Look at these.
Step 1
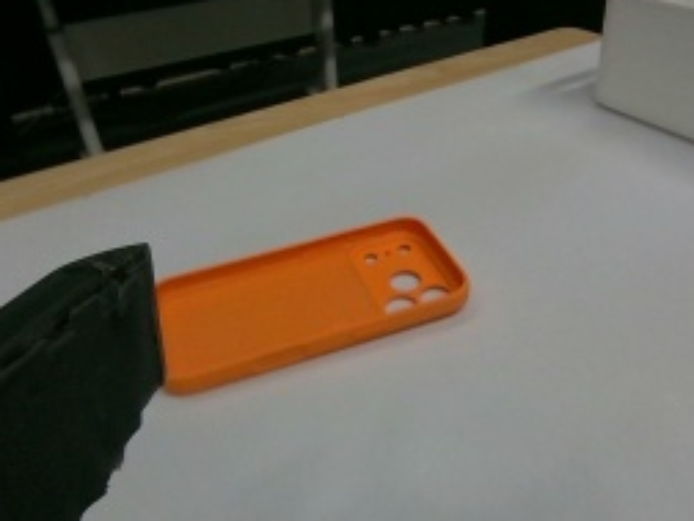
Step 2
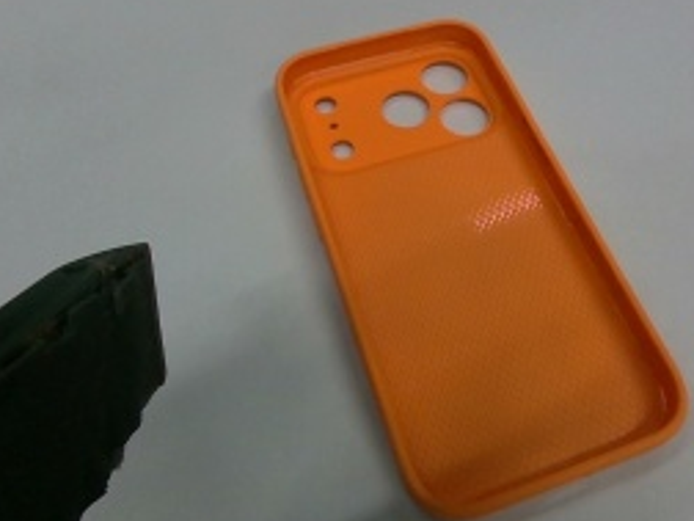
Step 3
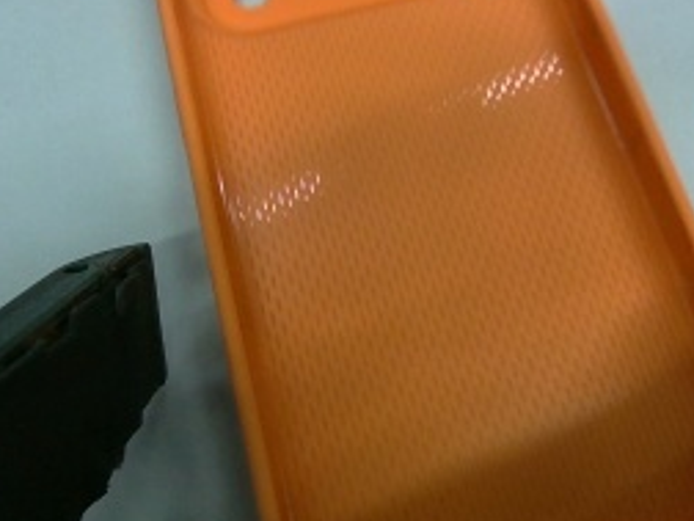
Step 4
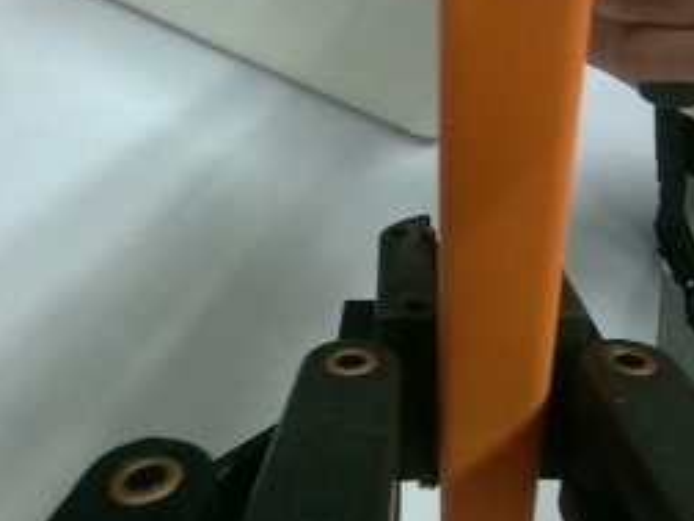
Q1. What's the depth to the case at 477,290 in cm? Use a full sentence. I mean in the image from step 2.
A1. The estimated depth of the case at 477,290 from the camera is 17.1 cm.

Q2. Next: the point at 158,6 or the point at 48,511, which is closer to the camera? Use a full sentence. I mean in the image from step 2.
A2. Looking at the point at 158,6 and the point at 48,511, the camera sits closer to the point at 48,511.

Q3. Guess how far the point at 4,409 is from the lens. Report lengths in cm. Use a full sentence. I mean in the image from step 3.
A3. The camera is separated from the point at 4,409 by 6.3 cm.

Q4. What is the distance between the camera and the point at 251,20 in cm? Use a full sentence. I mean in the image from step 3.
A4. From the lens, the point at 251,20 is about 11.7 cm away.

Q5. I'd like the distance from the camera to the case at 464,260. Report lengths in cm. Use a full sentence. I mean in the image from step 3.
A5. The case at 464,260 lies at roughly 10.1 cm from the camera.

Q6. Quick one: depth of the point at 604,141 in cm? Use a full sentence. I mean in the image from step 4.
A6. The camera sees the point at 604,141 at a depth of 36.8 cm.

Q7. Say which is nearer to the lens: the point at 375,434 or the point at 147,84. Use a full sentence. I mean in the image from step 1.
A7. Between the point at 375,434 and the point at 147,84, the one closer to the camera is the point at 375,434.

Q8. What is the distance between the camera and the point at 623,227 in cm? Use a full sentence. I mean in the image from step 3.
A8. Relative to the camera, the point at 623,227 sits at a depth of 10.0 cm.

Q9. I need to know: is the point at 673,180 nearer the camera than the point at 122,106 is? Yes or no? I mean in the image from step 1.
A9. yes

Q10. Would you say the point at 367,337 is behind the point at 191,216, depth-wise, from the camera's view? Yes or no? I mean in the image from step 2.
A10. no

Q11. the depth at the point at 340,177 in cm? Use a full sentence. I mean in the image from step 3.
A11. The distance from the camera to the point at 340,177 is 10.7 cm.

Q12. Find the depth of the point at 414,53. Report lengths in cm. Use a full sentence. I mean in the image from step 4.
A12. From the lens, the point at 414,53 is about 28.8 cm away.

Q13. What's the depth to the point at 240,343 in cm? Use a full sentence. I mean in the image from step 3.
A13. The point at 240,343 appears at a camera distance of 9.7 cm.

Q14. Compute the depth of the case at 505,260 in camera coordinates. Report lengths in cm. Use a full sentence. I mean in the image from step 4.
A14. Looking through the camera, the case at 505,260 is about 6.7 cm away.

